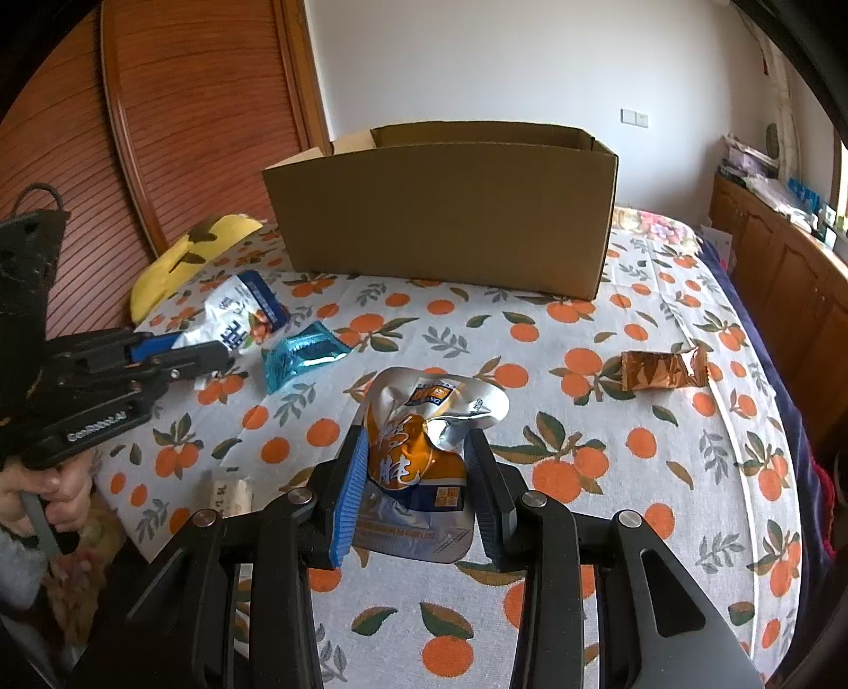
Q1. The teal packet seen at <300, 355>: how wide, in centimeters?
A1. Approximately 2.6cm

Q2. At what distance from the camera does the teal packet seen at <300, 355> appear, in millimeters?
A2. Approximately 208mm

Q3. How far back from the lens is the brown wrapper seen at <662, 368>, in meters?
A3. Approximately 0.162m

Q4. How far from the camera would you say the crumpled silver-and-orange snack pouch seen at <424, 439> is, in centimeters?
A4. Approximately 11.0cm

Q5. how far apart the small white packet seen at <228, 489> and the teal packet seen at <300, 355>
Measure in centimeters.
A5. Approximately 10.0cm

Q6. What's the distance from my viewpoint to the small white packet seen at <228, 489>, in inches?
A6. Approximately 5.5in

